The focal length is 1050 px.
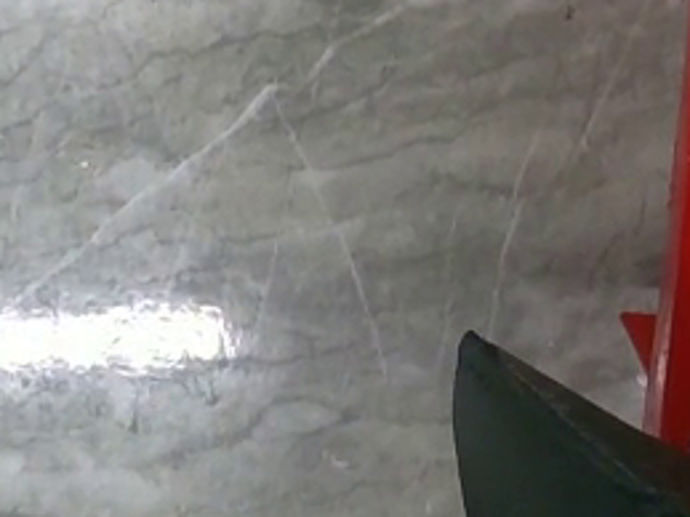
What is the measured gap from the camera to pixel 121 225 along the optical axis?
9.33 inches

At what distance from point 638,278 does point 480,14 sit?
64mm

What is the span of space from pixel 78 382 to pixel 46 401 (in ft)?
0.033

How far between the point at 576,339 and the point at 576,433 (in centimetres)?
12.6

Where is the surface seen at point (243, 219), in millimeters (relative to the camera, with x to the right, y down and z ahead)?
(-23, -9, 234)

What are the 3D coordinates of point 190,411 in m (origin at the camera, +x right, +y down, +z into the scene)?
(-0.037, 0.036, 0.246)

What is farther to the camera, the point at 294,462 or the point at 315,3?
the point at 294,462

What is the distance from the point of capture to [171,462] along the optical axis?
0.250 meters

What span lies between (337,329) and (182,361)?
0.037 metres

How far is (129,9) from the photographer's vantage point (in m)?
0.225

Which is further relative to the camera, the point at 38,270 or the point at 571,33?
the point at 38,270

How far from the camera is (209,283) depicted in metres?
0.238

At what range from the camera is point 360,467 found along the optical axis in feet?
0.805

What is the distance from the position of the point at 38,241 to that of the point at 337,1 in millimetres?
88

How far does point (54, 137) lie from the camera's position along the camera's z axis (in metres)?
0.233

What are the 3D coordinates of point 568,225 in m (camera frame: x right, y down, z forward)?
(0.046, -0.007, 0.229)

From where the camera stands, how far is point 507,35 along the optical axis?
0.724ft

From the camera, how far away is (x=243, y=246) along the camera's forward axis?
236 millimetres

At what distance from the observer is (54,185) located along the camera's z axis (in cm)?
23.6
